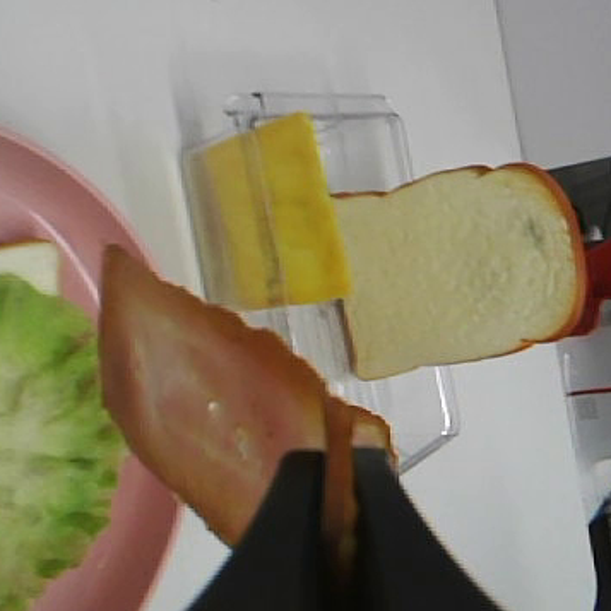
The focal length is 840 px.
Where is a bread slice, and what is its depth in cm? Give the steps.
Position in the image: (464, 255)
Opposite edges: (442, 172), (477, 358)
Size in the image = sqrt((477 - 442)^2 + (358 - 172)^2) = 189 px
True size: about 10.0 cm
Depth = focal length * true size / size in the image = 840 * 10.0 / 189 = 44.4 cm
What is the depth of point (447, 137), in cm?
62.4
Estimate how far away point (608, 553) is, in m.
3.036
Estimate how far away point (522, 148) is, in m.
0.734
